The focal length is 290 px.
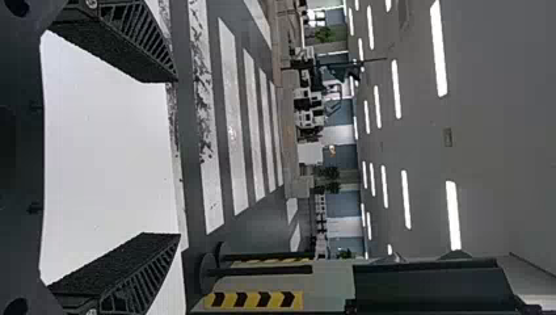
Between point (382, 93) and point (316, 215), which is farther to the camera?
point (316, 215)

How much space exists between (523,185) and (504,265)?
27.51 inches

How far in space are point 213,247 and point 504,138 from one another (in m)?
2.850

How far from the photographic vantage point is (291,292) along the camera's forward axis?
7.355ft

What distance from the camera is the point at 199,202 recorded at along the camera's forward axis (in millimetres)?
2390

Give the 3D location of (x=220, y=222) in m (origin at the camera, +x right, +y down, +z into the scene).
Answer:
(-0.605, 0.651, 2.800)

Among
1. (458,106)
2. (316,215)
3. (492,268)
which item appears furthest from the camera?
(316,215)

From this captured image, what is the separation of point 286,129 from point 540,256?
5.512 meters

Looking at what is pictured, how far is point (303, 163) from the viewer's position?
9.373m

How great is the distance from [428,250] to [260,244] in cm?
303.6

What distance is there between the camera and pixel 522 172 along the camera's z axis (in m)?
2.387

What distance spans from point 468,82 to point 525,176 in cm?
125.9

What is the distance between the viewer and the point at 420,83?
472.6 cm

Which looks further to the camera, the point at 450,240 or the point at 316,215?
the point at 316,215

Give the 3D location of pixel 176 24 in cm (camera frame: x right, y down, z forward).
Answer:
(-83.9, -104.4, 223.9)

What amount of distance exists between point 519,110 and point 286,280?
2.443 meters

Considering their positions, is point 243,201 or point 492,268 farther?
point 243,201

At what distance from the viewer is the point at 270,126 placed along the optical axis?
18.517 feet

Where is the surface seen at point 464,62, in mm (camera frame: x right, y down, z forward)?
(2059, -1061, 3189)

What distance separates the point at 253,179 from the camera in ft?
13.413

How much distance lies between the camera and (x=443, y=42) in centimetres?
368.4

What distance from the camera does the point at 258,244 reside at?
13.366 ft

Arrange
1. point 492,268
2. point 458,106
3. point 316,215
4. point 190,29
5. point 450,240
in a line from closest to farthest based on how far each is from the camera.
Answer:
point 492,268, point 190,29, point 458,106, point 450,240, point 316,215
